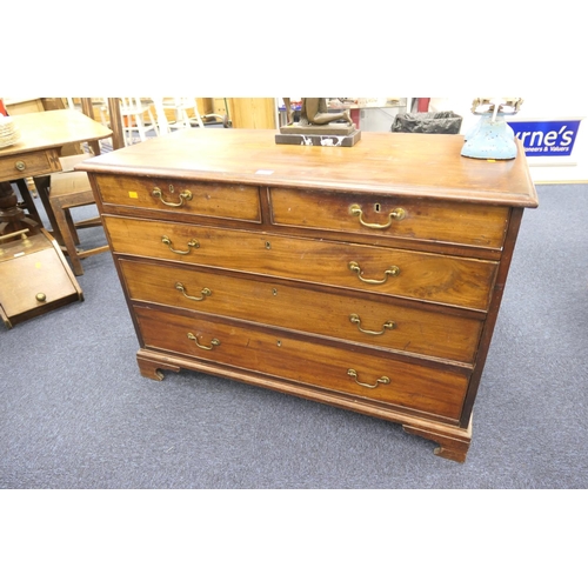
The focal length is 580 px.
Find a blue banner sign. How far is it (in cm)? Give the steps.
Pixel: (547, 137)
Edges: (515, 135), (575, 138)
Span in pixels = sqrt((575 - 515)**2 + (138 - 135)**2) = 60 px
Actual span ~ 36.4 cm
Distance = focal length * actual span / span in pixels = 580 * 36.4 / 60 = 351.9 cm
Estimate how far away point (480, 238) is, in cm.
135.9
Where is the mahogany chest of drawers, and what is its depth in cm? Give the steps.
Pixel: (316, 267)
Edges: (105, 221), (500, 299)
Span in pixels = sqrt((500 - 105)**2 + (299 - 221)**2) = 403 px
Actual span ~ 110.8 cm
Distance = focal length * actual span / span in pixels = 580 * 110.8 / 403 = 159.5 cm
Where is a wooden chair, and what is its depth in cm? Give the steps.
Pixel: (67, 200)
Edges: (74, 273), (84, 99)
Span in pixels = sqrt((84 - 74)**2 + (273 - 99)**2) = 174 px
Actual span ~ 79.3 cm
Distance = focal length * actual span / span in pixels = 580 * 79.3 / 174 = 264.3 cm
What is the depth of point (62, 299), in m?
2.46
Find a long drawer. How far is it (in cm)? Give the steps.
Pixel: (312, 261)
Edges: (107, 229), (492, 286)
Span in pixels = sqrt((492 - 107)**2 + (286 - 229)**2) = 389 px
Actual span ~ 103.5 cm
Distance = focal length * actual span / span in pixels = 580 * 103.5 / 389 = 154.3 cm
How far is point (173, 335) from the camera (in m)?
1.92
